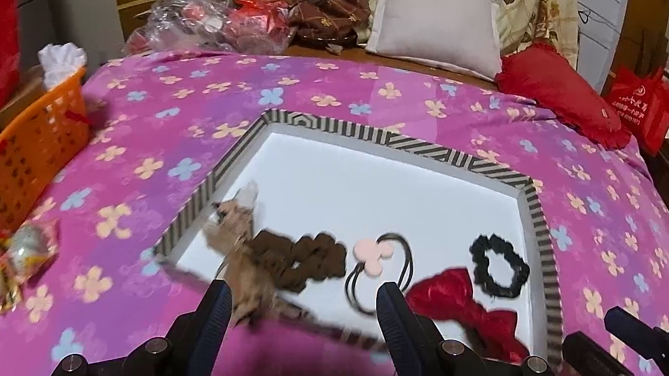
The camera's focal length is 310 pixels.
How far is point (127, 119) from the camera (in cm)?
41.8
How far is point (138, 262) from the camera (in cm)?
24.9
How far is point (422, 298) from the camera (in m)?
0.20
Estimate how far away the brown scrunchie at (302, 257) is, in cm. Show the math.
Actual size ≈ 4.1 cm
Edges: (294, 293), (296, 240)
Size in pixels = √((296 - 294)² + (293 - 240)²) = 53 px
Depth = focal length · actual size / size in pixels = 310 · 4.1 / 53 = 24.0 cm
